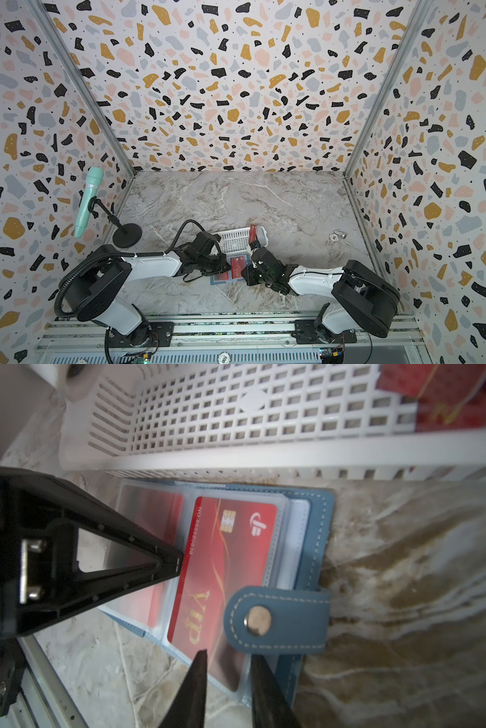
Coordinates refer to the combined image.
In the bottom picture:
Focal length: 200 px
Question: Q: in the end effector's frame, how should the end effector translate to align with the blue-grey card holder @ [313, 540]?
A. 2 in to the left, 2 in down
B. 2 in to the right, 2 in up
C. 2 in to the right, 2 in down
D. 2 in to the left, 2 in up
Answer: B

Question: Please report the distance between the fingertips and the red VIP credit card @ [225, 559].
A. 3 in
B. 2 in
Answer: B

Question: distance from camera to the blue-grey card holder @ [313, 540]?
A. 2 in
B. 4 in
C. 6 in
D. 1 in
Answer: B

Question: Is the gripper pointing at the white basket @ [225, 456] tightly enough, meaning within 1.8 in?
A. No
B. Yes
Answer: A

